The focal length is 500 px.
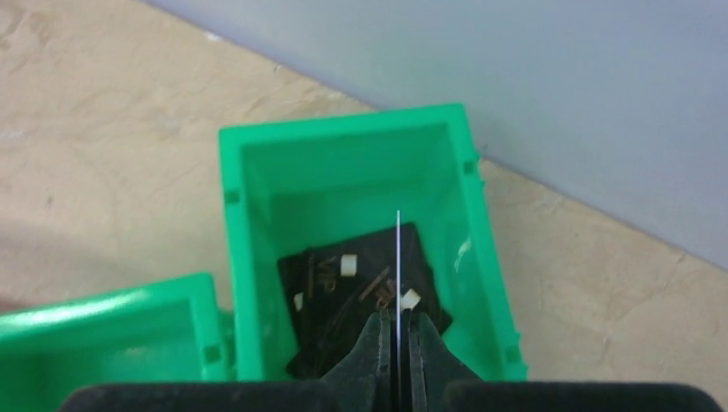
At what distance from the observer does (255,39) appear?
0.33m

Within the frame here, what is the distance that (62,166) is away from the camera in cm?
31.0

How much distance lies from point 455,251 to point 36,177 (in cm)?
24.8

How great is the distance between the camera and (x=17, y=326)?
210mm

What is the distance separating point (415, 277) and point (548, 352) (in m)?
0.09

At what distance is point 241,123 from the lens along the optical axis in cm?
32.4

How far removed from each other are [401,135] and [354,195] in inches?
2.65

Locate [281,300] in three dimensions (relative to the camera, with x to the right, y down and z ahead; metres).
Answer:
(-0.045, 0.053, 0.283)

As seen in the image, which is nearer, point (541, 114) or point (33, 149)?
point (541, 114)

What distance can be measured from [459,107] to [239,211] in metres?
0.12

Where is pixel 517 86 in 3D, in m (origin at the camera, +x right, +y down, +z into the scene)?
(0.078, -0.060, 0.246)

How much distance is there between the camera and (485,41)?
22.8cm

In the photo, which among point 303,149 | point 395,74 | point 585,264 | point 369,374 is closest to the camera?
point 369,374

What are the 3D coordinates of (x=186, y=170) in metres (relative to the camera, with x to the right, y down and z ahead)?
(-0.107, -0.021, 0.313)

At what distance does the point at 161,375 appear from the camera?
278mm

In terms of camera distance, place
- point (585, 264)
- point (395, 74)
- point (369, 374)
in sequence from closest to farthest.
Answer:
point (369, 374) < point (395, 74) < point (585, 264)

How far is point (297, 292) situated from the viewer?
291 mm

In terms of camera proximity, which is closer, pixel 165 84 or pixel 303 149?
pixel 303 149

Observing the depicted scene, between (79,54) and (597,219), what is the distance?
13.84 inches

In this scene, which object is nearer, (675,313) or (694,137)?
(694,137)

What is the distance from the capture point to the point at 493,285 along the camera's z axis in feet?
0.73

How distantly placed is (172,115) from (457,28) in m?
0.19

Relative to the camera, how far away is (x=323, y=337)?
0.28 metres
